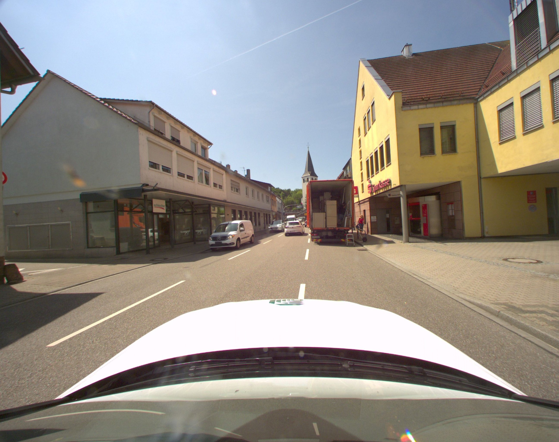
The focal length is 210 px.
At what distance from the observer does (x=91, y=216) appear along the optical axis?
12259mm

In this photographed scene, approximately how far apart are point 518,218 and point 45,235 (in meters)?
26.0

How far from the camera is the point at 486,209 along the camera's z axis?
10.7m

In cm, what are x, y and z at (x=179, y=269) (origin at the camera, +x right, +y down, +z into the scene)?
(-367, 173, 737)

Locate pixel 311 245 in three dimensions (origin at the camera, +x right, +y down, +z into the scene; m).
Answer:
(1.71, 1.52, 12.71)

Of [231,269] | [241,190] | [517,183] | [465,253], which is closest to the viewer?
[231,269]

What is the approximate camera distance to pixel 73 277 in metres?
6.81

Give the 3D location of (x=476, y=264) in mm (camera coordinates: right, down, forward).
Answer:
(5577, 1264, 6034)

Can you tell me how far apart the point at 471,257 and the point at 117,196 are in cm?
1589

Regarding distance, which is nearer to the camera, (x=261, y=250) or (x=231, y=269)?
(x=231, y=269)

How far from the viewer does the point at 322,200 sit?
16.7m

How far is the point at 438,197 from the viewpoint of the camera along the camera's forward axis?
41.8 ft

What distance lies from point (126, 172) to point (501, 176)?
19.4 m

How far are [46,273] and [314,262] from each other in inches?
382

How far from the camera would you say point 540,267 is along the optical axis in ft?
17.3

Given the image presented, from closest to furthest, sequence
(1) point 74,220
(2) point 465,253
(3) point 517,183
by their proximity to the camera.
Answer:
(2) point 465,253
(3) point 517,183
(1) point 74,220

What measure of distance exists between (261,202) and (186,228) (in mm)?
16675

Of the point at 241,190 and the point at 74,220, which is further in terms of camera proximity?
the point at 241,190

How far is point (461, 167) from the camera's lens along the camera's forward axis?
1083cm

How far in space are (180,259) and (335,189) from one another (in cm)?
1251

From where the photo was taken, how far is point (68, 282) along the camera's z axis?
641cm

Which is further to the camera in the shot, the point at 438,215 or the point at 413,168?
the point at 438,215

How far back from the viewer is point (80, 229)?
469 inches
